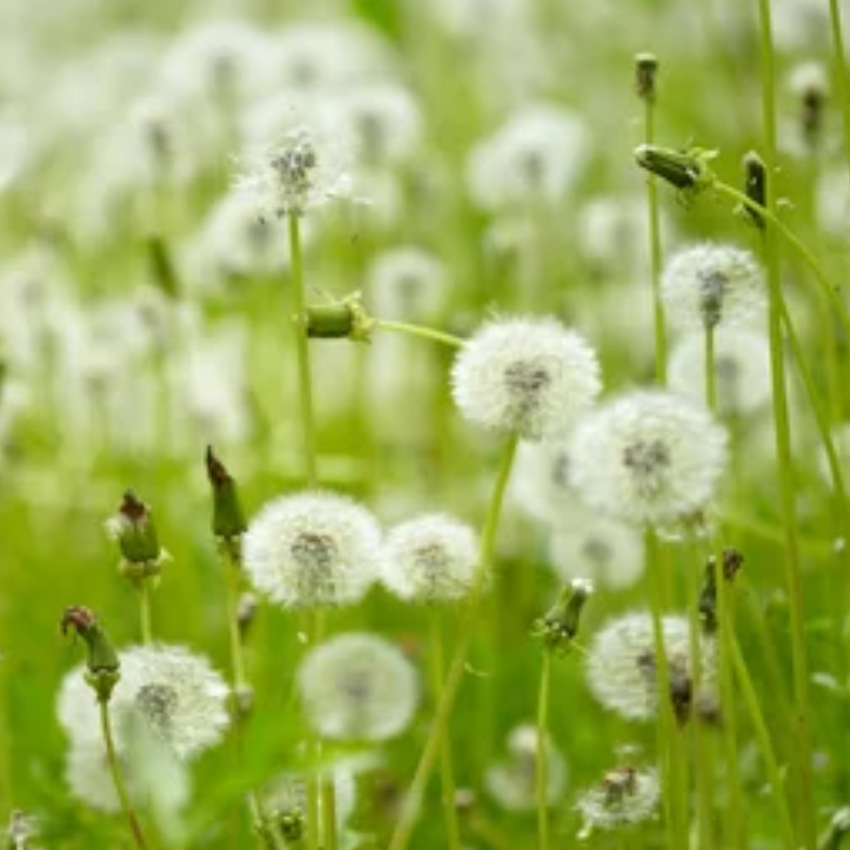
The dandelion seed at <523, 376> appears at a camera distance of 863 mm.
The Euclidean distance from the dandelion seed at <523, 376> to the point at <530, 399> measures 7 mm.
The point at <296, 185> sits 894 mm from the camera.
The point at <506, 356> sits 866 mm from the camera.
Judging by eye, the point at <530, 399> is 861 mm from the camera.
The depth of the point at <302, 560> is 886 mm.
